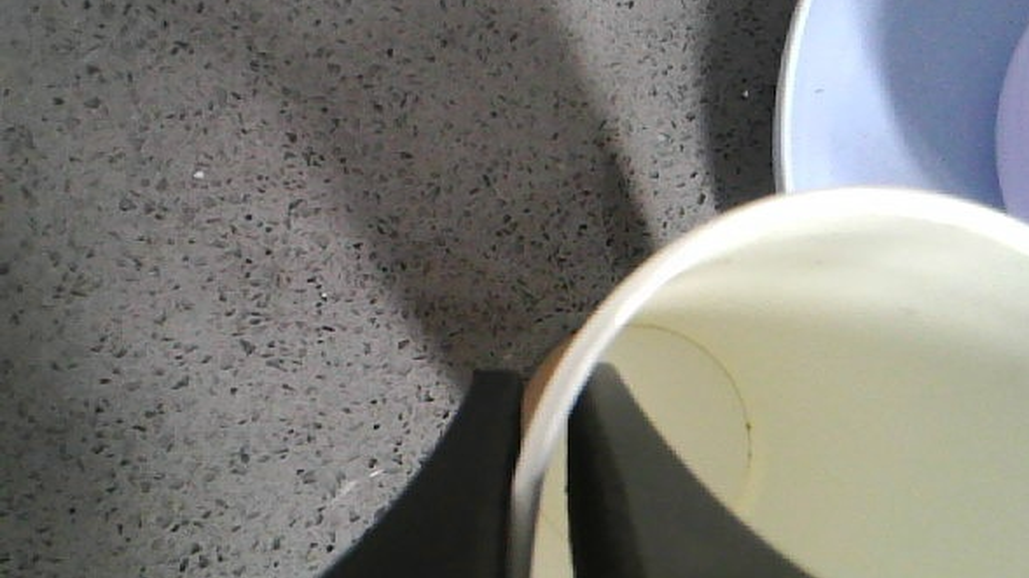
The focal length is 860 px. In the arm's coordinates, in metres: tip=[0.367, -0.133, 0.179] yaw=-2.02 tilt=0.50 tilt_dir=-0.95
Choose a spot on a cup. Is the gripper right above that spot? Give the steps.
Cup: at (879, 367)
Where the gripper would land: (428, 343)
Offset right in the image ≈ 0.065 m
Offset up in the image ≈ 0.004 m
Image right, in the arm's axes = (cos(yaw), sin(yaw)) = (cos(-2.02), sin(-2.02)) = (-0.434, -0.901)
Image up, in the arm's axes = (-sin(yaw), cos(yaw)) = (0.901, -0.434)
Move = offset right × image right + offset up × image up = 0.065 × (-0.434, -0.901) + 0.004 × (0.901, -0.434) = (-0.025, -0.060) m
New position = tip + move = (0.367, -0.133) + (-0.025, -0.060) = (0.342, -0.193) m
Length of the move = √((-0.025)² + (-0.060)²) = 0.065 m
Lined up (within 0.02 m)? 0.065 ≥ 0.02, so no
